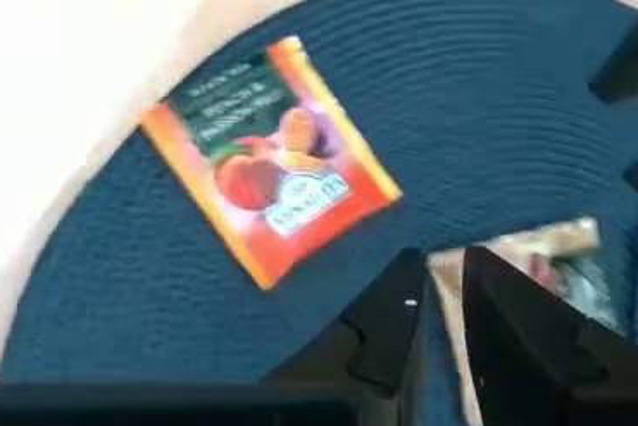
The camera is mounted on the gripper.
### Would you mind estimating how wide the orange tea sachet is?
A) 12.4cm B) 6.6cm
B

